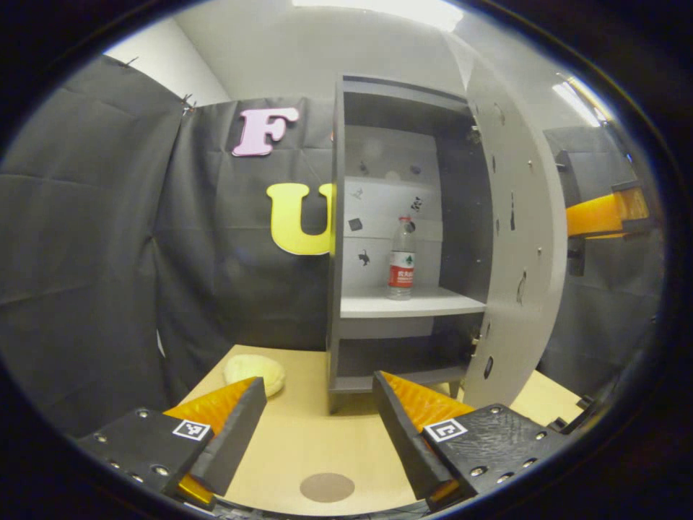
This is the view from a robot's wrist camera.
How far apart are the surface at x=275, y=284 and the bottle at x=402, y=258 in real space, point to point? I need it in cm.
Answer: 50.6
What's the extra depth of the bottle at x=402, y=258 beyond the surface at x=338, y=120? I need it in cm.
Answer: 15.5
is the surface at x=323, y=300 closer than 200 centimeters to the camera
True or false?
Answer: true
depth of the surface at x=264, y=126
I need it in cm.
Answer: 84.0
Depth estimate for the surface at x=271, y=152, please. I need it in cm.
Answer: 84.4
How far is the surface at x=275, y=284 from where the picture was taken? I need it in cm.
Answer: 83.8
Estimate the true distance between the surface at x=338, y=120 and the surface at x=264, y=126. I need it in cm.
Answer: 66.9
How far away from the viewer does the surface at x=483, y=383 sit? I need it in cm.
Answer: 40.8
